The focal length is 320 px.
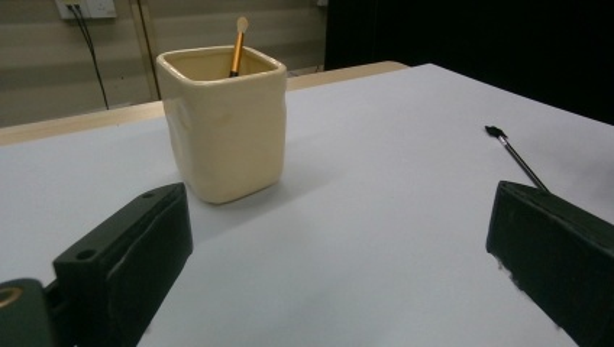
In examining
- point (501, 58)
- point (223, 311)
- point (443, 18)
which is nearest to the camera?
point (223, 311)

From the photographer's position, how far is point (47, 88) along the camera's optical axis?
1.156m

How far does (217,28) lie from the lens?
4.788 ft

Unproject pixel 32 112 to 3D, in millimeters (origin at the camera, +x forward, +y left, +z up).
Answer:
(1160, 1025, 229)

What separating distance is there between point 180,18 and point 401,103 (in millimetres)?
1234

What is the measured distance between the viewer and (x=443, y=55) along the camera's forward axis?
1217 millimetres

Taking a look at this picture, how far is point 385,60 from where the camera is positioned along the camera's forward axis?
4.868 ft

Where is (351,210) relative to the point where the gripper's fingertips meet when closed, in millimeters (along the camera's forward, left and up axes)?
(166, -29, -25)

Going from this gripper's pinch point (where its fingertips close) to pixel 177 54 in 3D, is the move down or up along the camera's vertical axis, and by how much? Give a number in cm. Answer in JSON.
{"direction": "up", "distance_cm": 10.4}

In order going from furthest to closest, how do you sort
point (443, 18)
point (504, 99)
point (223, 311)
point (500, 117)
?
point (443, 18)
point (504, 99)
point (500, 117)
point (223, 311)

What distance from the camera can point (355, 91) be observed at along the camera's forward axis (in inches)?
20.14

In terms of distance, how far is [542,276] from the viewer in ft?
0.225

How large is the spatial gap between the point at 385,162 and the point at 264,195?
5.61 inches

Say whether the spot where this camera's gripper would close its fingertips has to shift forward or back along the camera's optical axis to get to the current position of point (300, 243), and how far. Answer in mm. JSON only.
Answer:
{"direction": "forward", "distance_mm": 131}

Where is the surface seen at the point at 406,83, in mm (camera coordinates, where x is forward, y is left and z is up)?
(562, -176, 162)

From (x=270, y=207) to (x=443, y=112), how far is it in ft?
1.087

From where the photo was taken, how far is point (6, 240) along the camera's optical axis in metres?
0.227

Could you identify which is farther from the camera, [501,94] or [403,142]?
[501,94]

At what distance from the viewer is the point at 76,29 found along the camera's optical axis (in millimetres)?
1122

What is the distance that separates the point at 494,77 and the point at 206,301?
47.22 inches

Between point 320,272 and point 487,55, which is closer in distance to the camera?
point 320,272

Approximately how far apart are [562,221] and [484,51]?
4.054 ft

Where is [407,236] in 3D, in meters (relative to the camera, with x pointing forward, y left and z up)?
(0.258, -0.082, -0.052)

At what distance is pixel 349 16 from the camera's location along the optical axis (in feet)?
4.549

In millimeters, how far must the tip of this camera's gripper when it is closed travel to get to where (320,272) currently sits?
127

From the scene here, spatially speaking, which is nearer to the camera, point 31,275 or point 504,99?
point 31,275

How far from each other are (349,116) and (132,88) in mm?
1250
